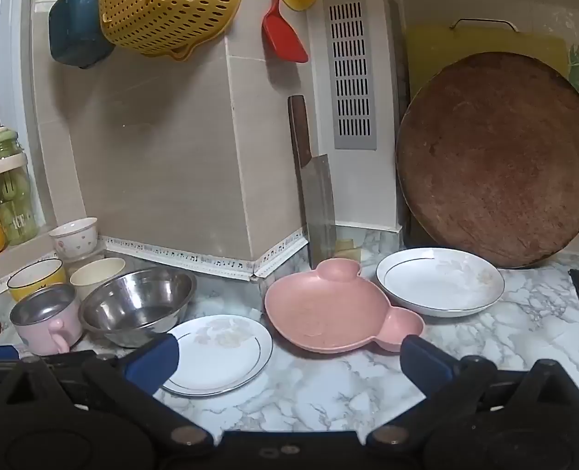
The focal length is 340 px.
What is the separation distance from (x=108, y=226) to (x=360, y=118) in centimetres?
54.9

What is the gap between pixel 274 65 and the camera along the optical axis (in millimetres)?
472

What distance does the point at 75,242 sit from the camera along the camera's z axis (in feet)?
1.878

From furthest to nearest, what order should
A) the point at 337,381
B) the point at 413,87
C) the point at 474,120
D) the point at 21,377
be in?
the point at 413,87 → the point at 474,120 → the point at 337,381 → the point at 21,377

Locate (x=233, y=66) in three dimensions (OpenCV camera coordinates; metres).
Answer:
(-0.071, -0.215, 0.397)

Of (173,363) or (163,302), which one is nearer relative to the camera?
(173,363)

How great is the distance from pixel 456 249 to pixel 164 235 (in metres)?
0.515

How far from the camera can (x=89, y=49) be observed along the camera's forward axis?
1.492 ft

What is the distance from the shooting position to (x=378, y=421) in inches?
11.27

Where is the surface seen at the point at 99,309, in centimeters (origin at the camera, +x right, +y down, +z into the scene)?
(-29.6, 11.2, 46.5)

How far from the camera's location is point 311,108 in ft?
1.912

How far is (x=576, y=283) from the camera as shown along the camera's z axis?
441 millimetres

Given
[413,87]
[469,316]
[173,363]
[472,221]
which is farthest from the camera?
[413,87]

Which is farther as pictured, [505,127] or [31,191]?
[31,191]

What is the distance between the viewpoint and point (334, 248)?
2.123 ft

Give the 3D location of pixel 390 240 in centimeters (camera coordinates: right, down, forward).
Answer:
(18.5, 1.0, 61.4)

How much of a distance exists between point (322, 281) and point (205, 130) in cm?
28.5

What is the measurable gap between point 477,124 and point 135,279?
60.9 cm

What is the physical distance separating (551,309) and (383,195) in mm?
355

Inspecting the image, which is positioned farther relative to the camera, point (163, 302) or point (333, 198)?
point (333, 198)

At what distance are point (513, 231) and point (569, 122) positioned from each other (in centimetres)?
21.8

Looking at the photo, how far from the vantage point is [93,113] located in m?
0.559

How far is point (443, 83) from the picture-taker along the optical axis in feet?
1.530
